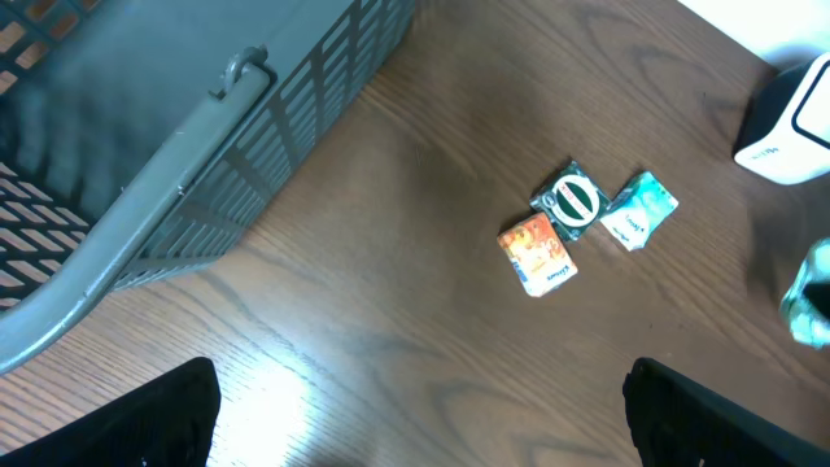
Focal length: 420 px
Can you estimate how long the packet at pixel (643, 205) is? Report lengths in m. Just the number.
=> 0.074
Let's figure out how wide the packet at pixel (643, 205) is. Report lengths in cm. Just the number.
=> 5.0
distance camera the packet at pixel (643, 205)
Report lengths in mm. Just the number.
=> 451
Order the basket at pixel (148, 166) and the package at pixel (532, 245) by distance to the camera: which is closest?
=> basket
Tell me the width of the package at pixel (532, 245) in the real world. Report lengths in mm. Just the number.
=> 54
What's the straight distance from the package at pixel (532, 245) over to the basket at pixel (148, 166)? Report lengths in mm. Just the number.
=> 343
